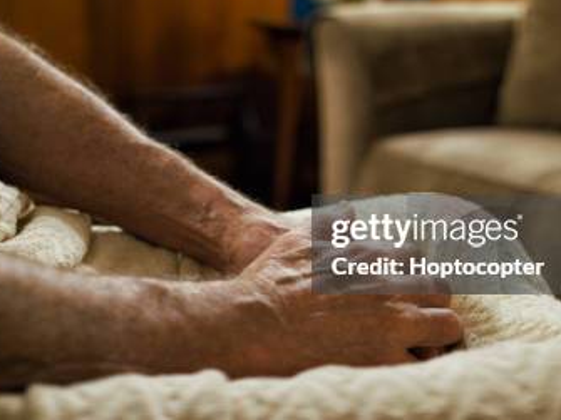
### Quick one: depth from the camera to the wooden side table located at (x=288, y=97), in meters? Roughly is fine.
3.4 meters

